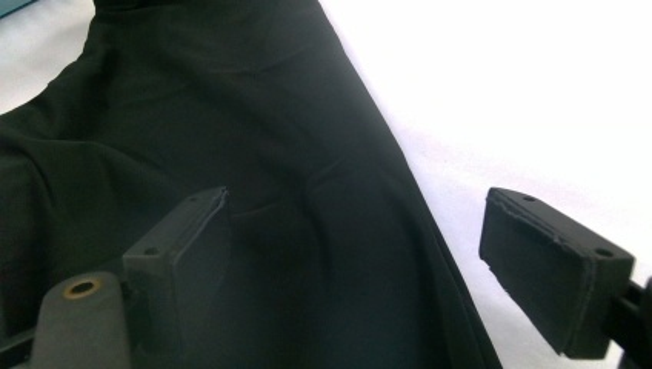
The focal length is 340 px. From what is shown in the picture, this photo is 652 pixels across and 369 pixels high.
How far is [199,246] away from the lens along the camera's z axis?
0.231 ft

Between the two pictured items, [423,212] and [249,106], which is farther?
[249,106]

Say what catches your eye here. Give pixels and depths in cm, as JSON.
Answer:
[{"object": "cloth", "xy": [252, 139], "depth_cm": 19.0}]

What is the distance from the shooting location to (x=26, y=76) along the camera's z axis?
0.831 feet

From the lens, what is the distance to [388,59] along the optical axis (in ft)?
0.70

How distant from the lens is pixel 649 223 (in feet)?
0.45

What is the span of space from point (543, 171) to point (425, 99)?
0.07 metres

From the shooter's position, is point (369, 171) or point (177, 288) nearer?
point (177, 288)

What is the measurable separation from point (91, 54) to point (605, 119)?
1.118 ft

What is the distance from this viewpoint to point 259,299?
0.14 m

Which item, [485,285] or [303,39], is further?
[303,39]

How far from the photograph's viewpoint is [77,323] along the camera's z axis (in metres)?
0.05

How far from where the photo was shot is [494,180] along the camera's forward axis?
0.16m

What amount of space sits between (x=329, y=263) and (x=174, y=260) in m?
0.09

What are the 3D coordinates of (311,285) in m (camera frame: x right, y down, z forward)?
(-0.006, 0.043, 0.141)

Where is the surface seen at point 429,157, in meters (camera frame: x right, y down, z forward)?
(0.053, -0.013, 0.168)

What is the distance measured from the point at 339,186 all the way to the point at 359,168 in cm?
1.4

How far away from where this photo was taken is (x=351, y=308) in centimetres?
13.3
